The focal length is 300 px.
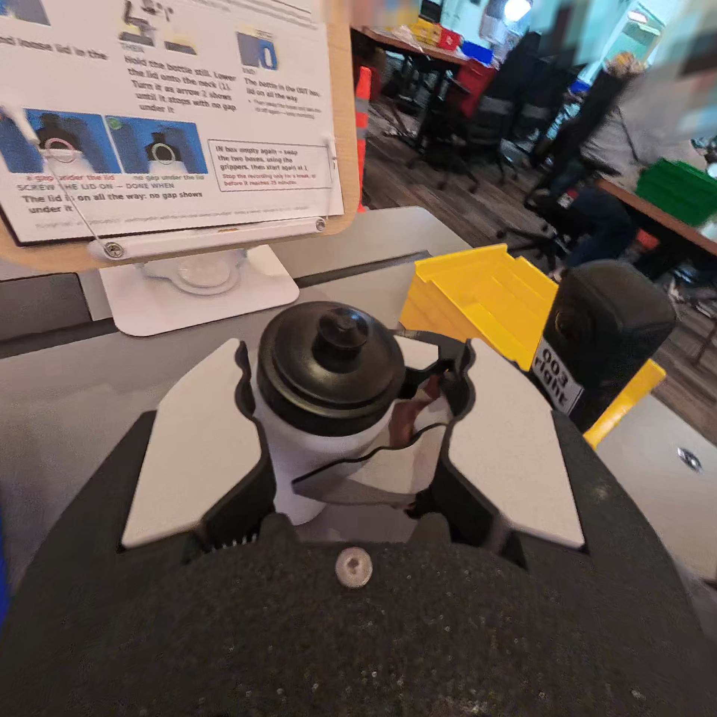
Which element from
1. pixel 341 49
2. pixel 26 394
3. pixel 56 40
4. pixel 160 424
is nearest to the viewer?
pixel 160 424

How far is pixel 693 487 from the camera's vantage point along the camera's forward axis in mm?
411

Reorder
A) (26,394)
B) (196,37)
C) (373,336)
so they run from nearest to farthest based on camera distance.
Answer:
(373,336) → (196,37) → (26,394)

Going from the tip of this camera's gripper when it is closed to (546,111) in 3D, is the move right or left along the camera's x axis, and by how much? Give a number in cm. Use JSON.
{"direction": "right", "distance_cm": 176.3}

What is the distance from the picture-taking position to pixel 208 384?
0.095 m

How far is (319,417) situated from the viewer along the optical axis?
11.4cm

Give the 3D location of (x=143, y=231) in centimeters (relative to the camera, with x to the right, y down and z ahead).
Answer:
(-17.8, -10.5, 24.9)

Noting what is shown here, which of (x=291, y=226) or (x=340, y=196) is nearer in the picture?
(x=291, y=226)

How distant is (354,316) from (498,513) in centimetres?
8.5

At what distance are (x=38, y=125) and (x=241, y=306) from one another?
22.6 centimetres

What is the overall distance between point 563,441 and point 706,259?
1807 mm

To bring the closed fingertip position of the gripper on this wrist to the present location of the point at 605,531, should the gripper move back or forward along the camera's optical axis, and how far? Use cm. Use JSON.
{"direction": "back", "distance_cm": 8.6}

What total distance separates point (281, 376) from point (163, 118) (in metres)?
0.264

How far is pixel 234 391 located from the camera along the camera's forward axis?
0.092 metres

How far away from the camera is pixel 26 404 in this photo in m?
0.272

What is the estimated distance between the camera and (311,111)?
30.7cm

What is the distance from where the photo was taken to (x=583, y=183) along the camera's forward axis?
166.6 cm

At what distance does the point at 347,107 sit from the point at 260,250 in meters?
0.235

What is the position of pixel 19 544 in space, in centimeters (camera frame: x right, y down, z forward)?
(-24.5, 13.4, 21.7)

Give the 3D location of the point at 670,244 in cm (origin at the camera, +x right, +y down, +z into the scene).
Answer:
(131.9, -48.4, 127.3)

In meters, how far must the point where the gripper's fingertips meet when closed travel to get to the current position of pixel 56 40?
0.282

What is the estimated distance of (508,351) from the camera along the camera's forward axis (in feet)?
1.604

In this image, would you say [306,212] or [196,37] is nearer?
[196,37]

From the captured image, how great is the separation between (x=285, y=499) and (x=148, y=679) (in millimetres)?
165

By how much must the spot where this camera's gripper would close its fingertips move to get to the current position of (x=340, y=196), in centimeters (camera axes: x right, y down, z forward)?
(-2.0, -18.0, 20.9)

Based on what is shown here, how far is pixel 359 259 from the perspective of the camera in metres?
0.546
